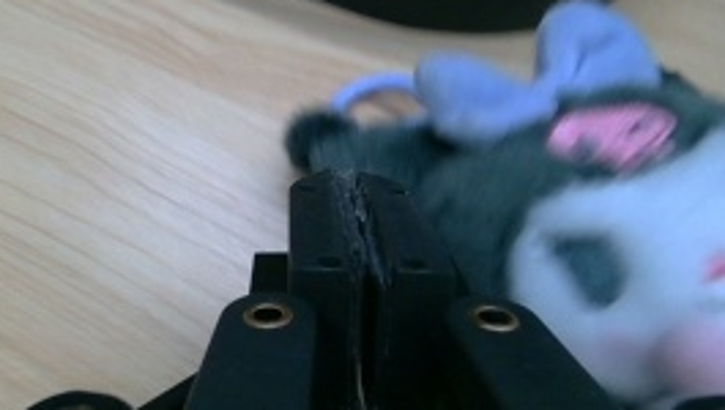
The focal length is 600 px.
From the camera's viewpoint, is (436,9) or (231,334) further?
(436,9)

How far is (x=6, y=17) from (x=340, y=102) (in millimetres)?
101

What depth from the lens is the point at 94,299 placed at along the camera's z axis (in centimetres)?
12.1

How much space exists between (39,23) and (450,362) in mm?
156

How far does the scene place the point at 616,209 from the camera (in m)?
0.09

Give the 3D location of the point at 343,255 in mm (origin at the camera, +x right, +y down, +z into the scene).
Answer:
(-3, 7, 81)

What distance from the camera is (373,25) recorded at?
0.18 metres

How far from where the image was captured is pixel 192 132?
14.9cm

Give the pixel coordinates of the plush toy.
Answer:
[677, 230]

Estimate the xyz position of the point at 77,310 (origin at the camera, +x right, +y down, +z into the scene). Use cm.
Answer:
(-6.0, 2.2, 11.9)

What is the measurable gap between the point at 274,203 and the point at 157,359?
0.146 feet

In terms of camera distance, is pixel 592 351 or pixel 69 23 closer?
pixel 592 351

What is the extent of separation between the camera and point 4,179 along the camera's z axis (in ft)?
0.44

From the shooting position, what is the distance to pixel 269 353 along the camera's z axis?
0.210 feet

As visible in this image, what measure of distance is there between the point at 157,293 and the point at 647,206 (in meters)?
0.09

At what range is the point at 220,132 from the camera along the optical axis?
0.491 ft

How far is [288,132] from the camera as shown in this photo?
0.495 ft
